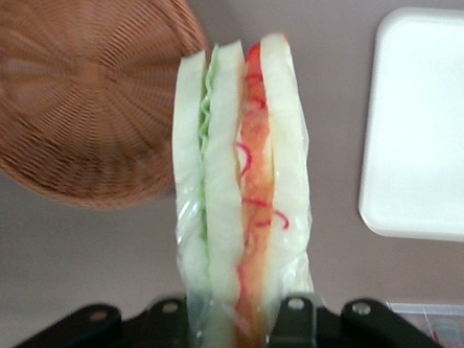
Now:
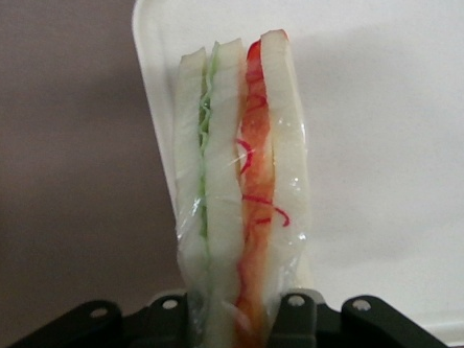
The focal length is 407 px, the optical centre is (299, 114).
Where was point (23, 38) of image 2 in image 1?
[309, 24]
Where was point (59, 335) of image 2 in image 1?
on the gripper
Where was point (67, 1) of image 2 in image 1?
[339, 10]
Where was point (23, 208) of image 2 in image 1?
hidden
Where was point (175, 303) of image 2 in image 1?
on the gripper
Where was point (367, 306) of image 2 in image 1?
on the gripper
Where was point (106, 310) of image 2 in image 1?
on the gripper
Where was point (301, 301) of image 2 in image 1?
on the gripper
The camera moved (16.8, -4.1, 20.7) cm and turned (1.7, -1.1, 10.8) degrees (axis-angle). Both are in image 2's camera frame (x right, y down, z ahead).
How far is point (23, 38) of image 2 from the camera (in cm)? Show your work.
In image 1: (309, 24)
Lens distortion: small
With the camera's turn undone = (309, 24) rotated by (-1.7, 1.1, -10.8) degrees = (301, 35)
Shift in x = 301 − 23 = 278 px
Pixels from centre = 301 − 299 = 2 px
Depth = (focal length × move right − pixels from centre × move ahead) / shift = (407 × 16.8 − 2 × 20.7) / 278 = (6837.6 − 41.4) / 278 = 6796.2 / 278 = 24.4 cm
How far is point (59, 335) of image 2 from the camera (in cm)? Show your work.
In image 1: it moves with the camera, so can't triangulate
Estimated depth ≈ 9.6 cm
